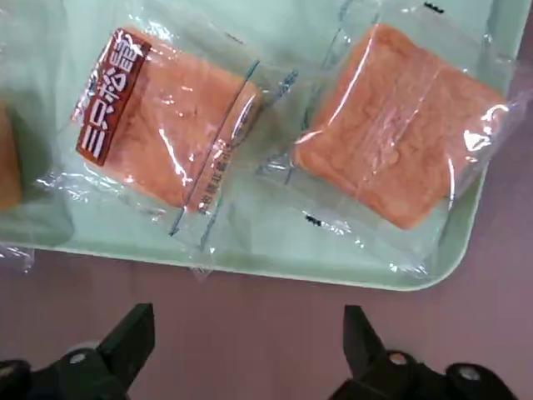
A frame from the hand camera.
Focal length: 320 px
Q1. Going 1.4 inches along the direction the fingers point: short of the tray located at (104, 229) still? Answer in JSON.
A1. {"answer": true}

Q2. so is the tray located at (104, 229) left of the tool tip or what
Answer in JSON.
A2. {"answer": true}

